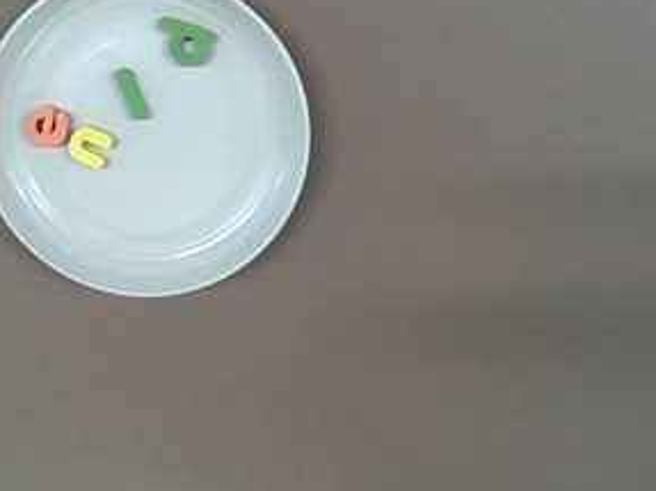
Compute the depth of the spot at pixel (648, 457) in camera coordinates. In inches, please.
25.0 in

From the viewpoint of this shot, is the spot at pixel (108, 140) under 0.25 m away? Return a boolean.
false

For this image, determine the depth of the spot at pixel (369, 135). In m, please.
0.551 m

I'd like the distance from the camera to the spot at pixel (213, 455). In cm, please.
60.7 cm

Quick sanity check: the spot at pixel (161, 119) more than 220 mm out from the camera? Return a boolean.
true

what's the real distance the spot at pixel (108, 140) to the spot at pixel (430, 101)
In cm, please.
19.8 cm

